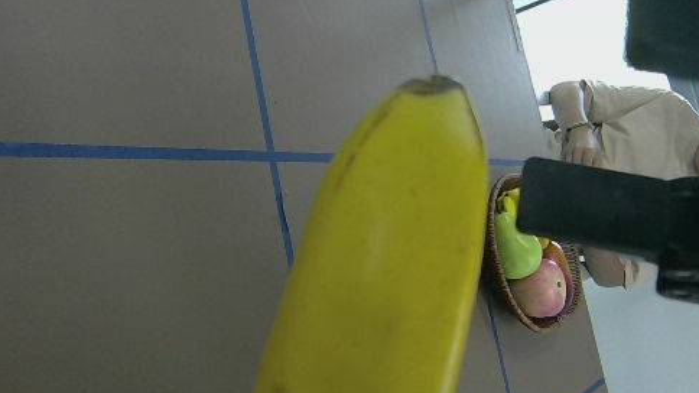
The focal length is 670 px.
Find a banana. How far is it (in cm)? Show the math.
Pixel: (355, 383)
Opposite edges: (286, 290), (468, 323)
Size in pixels = √((468 − 286)² + (323 − 290)²) = 185 px
Real size ≈ 3.8 cm
Depth = focal length × real size / size in pixels = 670 × 3.8 / 185 = 13.8 cm
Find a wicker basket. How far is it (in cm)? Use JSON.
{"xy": [494, 278], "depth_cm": 90.9}
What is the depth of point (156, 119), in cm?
55.7
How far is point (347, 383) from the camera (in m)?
0.13
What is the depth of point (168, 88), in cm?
57.4
